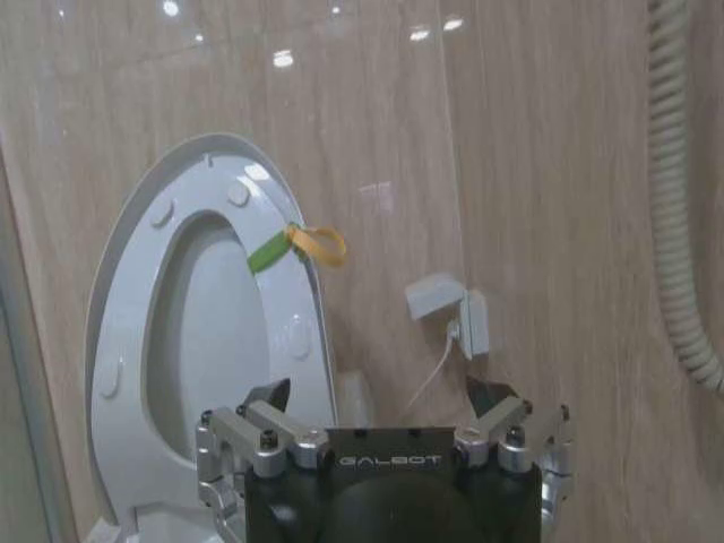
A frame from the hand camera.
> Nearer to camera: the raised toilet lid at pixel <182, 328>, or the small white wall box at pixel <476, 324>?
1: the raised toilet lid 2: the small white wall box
1: the raised toilet lid
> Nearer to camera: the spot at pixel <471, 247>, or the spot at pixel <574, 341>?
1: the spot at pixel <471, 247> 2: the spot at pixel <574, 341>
2: the spot at pixel <574, 341>
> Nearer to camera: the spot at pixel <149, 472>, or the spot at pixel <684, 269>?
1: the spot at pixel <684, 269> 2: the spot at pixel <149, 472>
1: the spot at pixel <684, 269>
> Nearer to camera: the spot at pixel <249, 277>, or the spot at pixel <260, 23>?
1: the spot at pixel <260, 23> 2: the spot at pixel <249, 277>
2: the spot at pixel <249, 277>
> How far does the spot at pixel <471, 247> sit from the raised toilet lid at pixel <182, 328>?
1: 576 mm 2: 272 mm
1: 576 mm
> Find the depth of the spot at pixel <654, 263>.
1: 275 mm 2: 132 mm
1: 275 mm
